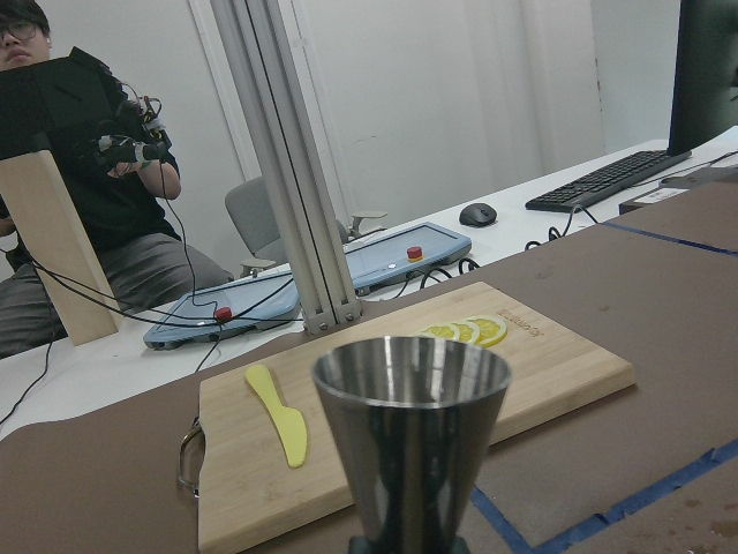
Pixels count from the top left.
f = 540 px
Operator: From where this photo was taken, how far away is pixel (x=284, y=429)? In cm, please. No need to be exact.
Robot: ~43 cm
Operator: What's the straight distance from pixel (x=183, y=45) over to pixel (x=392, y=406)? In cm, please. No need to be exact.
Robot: ~246 cm
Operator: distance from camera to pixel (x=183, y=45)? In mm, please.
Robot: ~2231 mm
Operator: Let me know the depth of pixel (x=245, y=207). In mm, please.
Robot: ~2009 mm
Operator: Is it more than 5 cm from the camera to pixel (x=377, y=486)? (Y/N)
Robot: Y
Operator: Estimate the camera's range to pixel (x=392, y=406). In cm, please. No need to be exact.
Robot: ~12 cm
